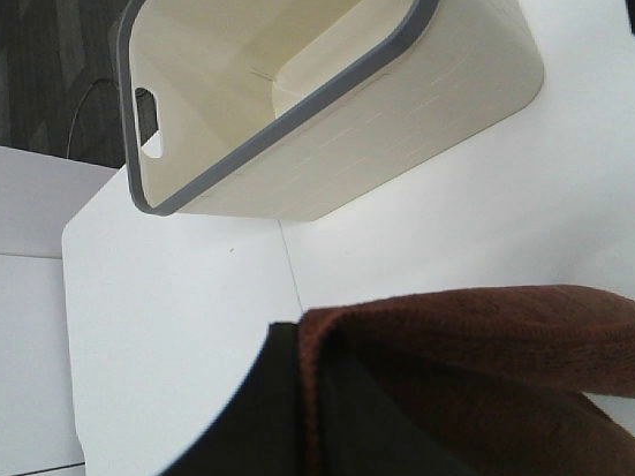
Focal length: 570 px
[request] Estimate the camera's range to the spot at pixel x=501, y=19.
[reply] 42.3 centimeters
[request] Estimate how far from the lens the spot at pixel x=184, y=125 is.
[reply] 62.0 centimeters
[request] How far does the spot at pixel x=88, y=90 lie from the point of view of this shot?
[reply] 286.3 centimeters
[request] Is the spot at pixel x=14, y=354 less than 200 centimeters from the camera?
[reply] Yes
